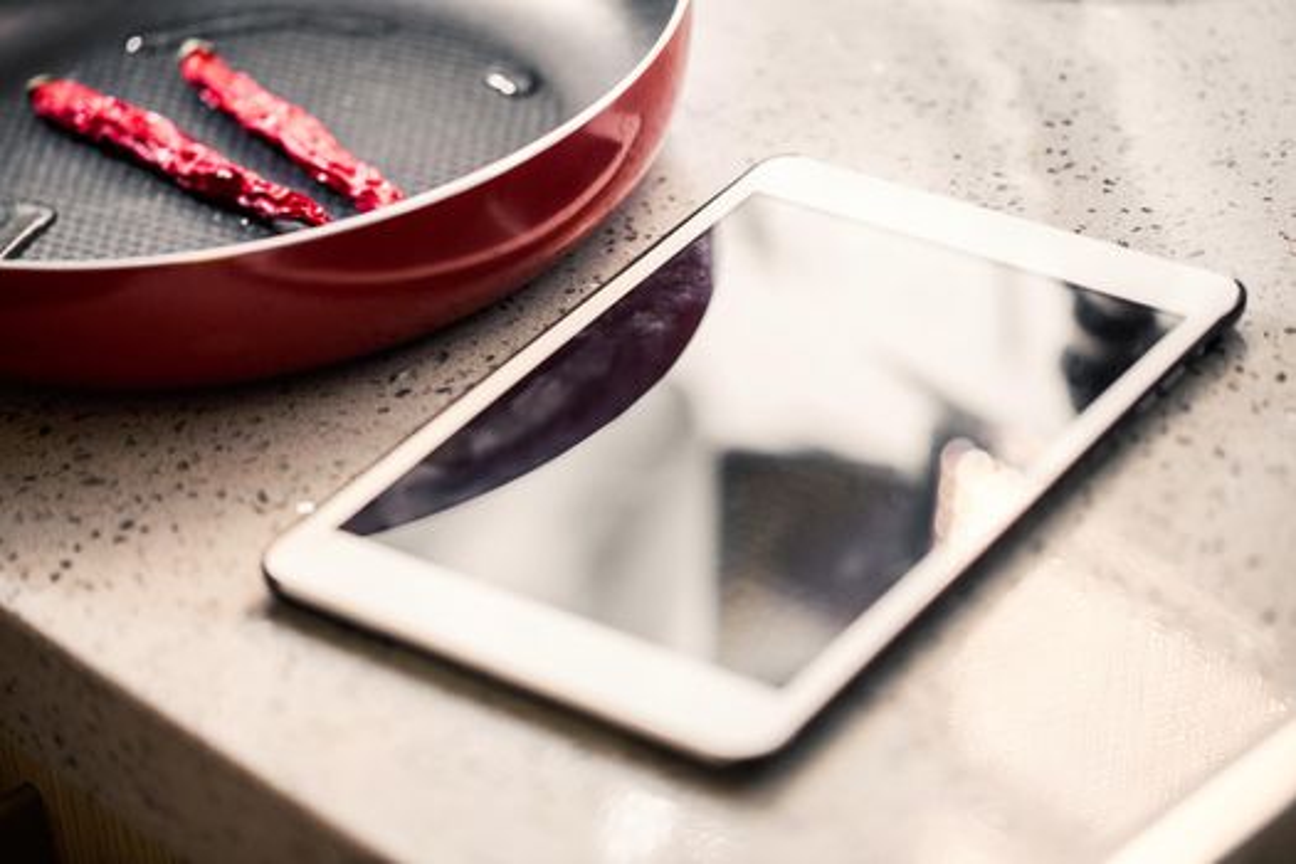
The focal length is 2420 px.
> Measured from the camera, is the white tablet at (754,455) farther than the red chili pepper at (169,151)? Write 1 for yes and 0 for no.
0
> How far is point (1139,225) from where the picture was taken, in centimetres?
62.9cm
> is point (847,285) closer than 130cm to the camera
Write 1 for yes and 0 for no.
1
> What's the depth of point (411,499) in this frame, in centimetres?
52.7cm
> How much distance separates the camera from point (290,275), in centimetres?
53.7cm
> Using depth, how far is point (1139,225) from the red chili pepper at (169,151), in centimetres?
26.0cm
